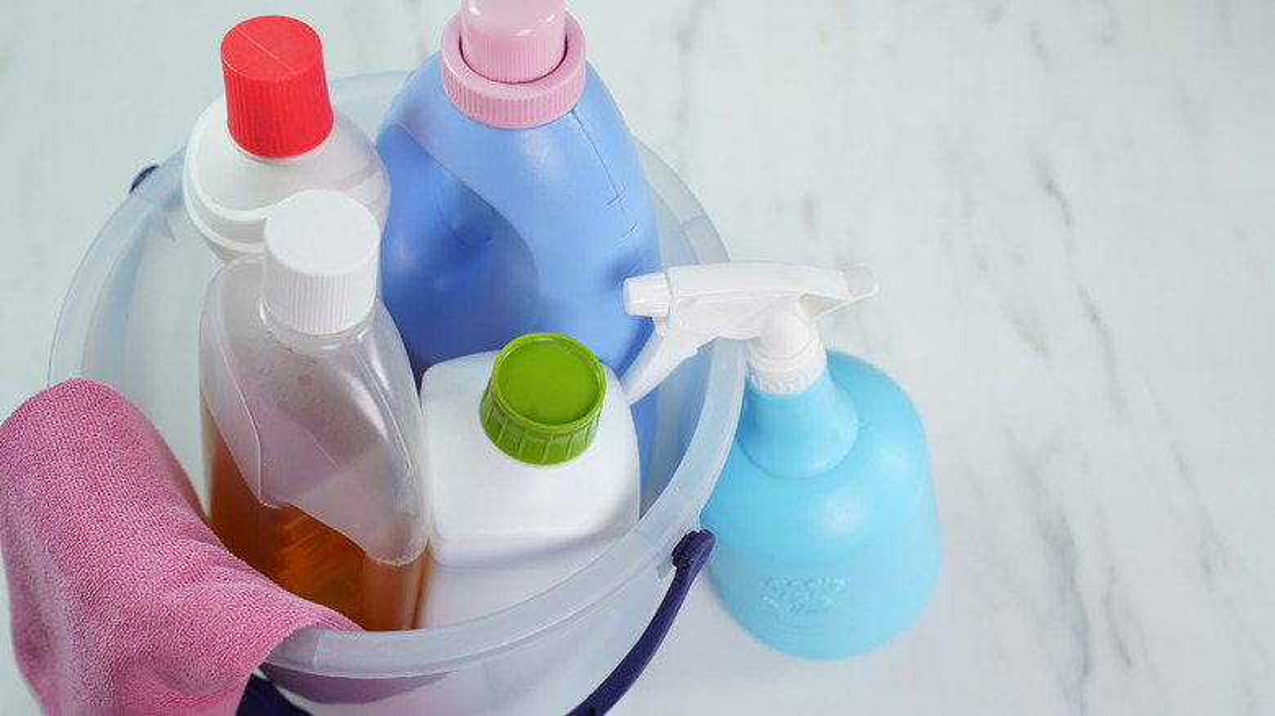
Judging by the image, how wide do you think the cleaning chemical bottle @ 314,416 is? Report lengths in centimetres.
I'd estimate 7.8 cm.
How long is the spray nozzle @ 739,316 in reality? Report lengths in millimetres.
Roughly 96 mm.
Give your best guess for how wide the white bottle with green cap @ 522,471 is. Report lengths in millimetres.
That'd be about 84 mm.
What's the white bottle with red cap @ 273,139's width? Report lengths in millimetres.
Around 90 mm across.
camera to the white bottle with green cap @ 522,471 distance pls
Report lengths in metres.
About 0.772 m from the camera.
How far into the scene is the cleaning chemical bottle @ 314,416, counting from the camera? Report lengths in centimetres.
Approximately 74.5 cm.
